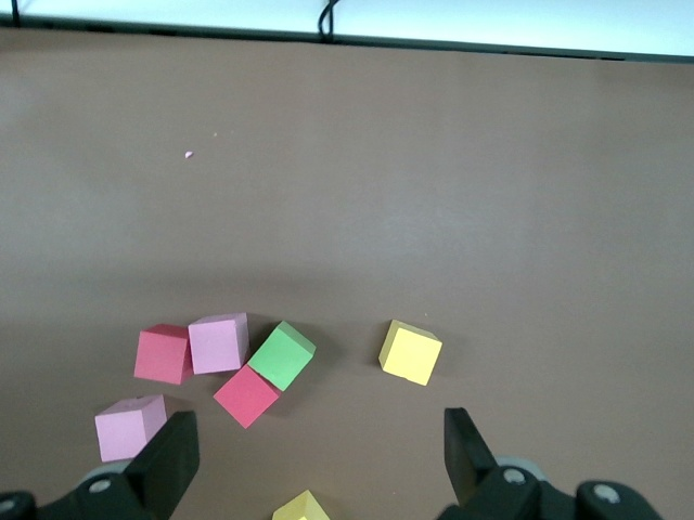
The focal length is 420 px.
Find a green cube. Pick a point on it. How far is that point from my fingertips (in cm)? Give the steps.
Where the fingertips would meet: pixel (321, 414), depth ≈ 16.4 cm
Green cube: pixel (285, 352), depth ≈ 52.3 cm
Forward = object depth - fingertip depth = 52.3 - 16.4 = 35.9 cm
Right of the fingertips ≈ -6.9 cm
Down from the fingertips ≈ 5.4 cm
Distance = √(forward² + right² + down²) = √(35.9² + (-6.9)² + 5.4²) = 37.0 cm
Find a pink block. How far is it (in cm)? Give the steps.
Pixel: (246, 395)
Opposite edges: (229, 413), (263, 379)
Apparent span = √((263 - 229)² + (413 - 379)²) = 48 px
True span ≈ 6.1 cm
Depth = focal length × true span / apparent span = 420 × 6.1 / 48 = 53.4 cm
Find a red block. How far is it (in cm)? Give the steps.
Pixel: (165, 362)
Opposite edges: (162, 382), (170, 325)
Apparent span = √((170 - 162)² + (382 - 325)²) = 58 px
True span ≈ 7.3 cm
Depth = focal length × true span / apparent span = 420 × 7.3 / 58 = 52.9 cm
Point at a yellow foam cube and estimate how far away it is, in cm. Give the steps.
Pixel: (408, 356)
Opposite edges: (383, 343), (435, 362)
Apparent span = √((435 - 383)² + (362 - 343)²) = 55 px
True span ≈ 7.0 cm
Depth = focal length × true span / apparent span = 420 × 7.0 / 55 = 53.5 cm
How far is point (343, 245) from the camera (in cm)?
57.8
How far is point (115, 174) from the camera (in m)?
0.575
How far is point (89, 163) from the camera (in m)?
0.575
